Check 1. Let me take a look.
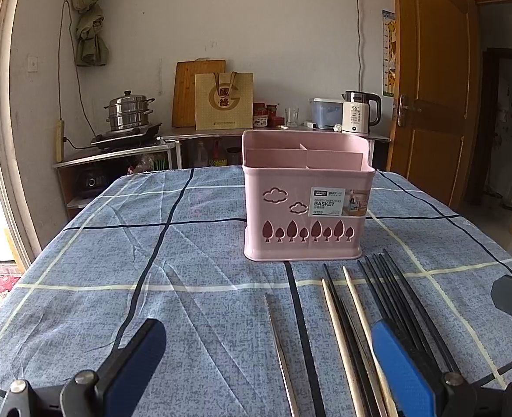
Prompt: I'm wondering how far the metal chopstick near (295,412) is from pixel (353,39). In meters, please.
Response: They're about 1.988 m apart.

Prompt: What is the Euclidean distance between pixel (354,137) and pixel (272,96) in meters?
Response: Straight line: 1.439 m.

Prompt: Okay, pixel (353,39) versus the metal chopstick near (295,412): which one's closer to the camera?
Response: The closer one is the metal chopstick near (295,412).

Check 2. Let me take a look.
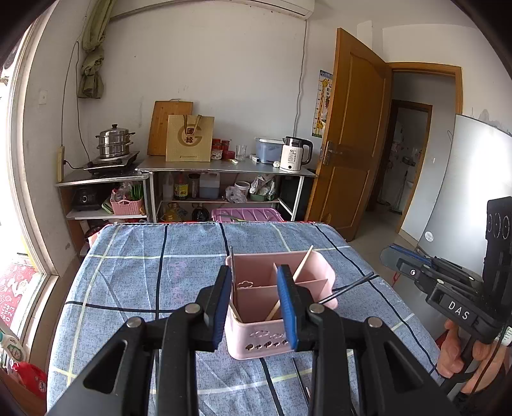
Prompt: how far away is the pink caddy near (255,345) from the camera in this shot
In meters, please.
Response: Maybe 0.242 m.

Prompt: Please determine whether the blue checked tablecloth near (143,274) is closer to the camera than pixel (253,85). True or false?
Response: true

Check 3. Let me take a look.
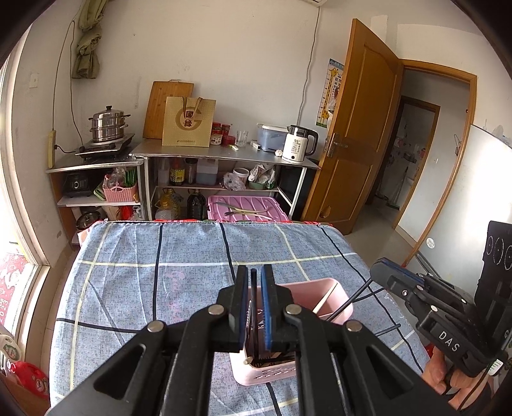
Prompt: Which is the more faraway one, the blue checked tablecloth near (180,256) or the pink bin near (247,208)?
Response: The more distant is the pink bin.

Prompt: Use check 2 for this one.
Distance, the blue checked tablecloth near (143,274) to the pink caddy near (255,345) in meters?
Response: 0.281 m or so.

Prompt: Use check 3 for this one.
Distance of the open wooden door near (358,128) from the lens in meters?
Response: It's 1.223 m away.

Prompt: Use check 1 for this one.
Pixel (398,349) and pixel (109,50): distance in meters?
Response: It's about 2.031 m.

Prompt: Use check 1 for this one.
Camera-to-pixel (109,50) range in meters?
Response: 1.395 m or so.

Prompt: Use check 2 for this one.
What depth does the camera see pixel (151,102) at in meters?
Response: I'd say 1.180 m.

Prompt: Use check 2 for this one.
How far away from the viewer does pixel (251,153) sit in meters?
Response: That's 1.594 m.

